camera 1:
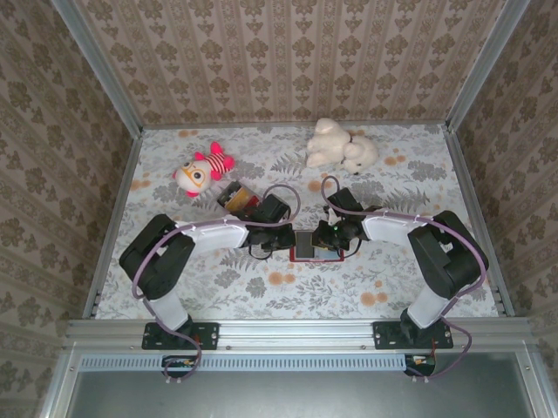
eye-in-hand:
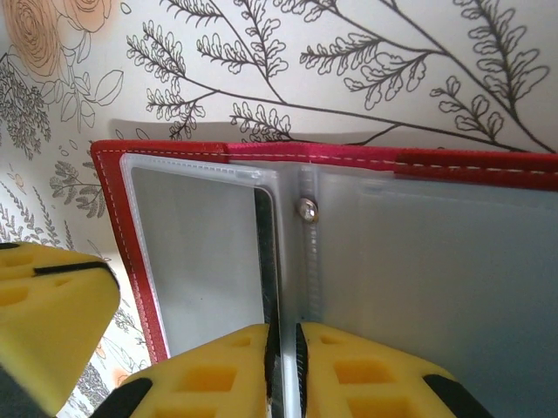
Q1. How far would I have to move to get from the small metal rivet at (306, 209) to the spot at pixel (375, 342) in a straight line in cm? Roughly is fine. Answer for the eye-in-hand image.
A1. 4

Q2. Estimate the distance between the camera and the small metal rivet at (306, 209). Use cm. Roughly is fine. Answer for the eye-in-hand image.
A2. 8

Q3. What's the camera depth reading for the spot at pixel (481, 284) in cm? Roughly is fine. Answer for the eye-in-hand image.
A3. 6

